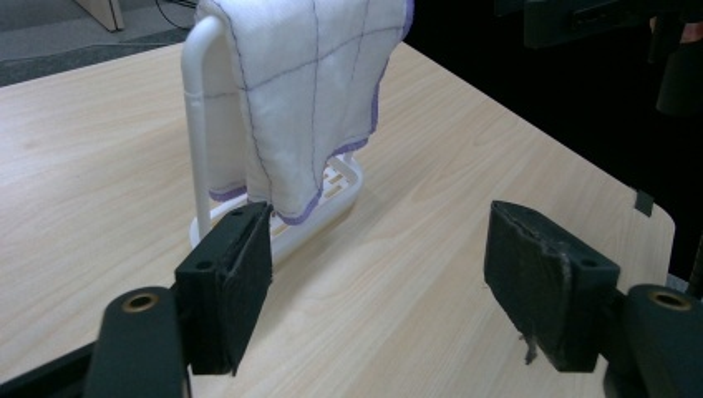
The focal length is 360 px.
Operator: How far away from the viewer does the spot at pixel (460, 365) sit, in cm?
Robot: Approx. 27.3 centimetres
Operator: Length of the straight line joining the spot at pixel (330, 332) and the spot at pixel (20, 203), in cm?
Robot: Approx. 25.1 centimetres
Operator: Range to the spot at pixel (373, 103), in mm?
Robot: Approx. 258 millimetres
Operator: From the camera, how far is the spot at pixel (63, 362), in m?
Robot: Approx. 0.058 metres
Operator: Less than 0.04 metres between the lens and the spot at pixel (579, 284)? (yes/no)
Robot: No
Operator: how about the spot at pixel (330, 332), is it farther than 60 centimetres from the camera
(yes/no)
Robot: No
